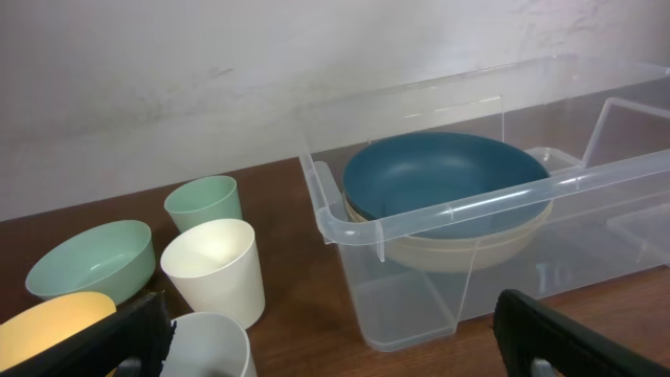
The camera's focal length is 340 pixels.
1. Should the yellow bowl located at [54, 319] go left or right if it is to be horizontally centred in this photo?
right
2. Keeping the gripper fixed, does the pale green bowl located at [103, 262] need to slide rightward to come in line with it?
yes
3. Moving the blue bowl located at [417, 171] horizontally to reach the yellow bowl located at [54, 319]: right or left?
left
